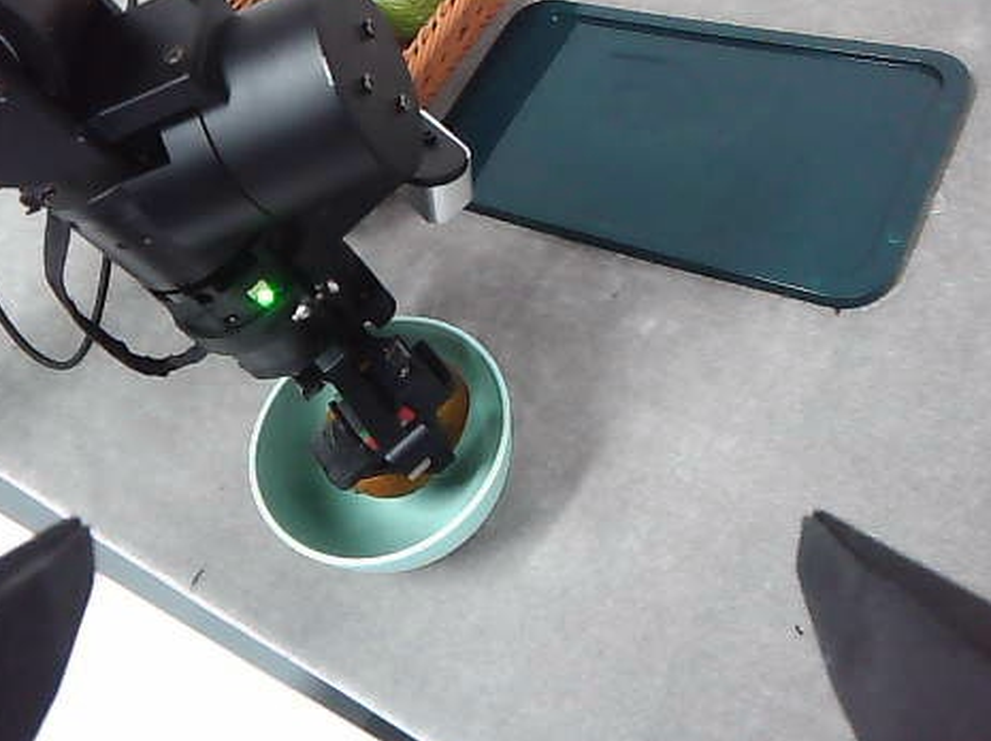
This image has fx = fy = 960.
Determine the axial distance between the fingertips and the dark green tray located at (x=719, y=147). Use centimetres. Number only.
40.6
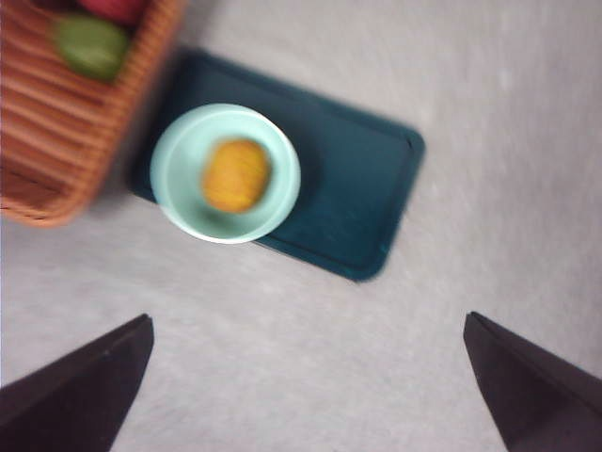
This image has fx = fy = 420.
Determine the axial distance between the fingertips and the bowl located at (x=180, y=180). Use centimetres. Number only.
26.7
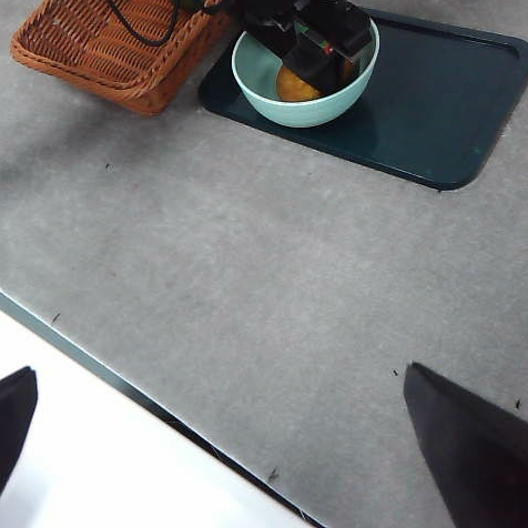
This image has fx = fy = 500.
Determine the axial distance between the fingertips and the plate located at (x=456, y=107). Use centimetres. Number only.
33.0
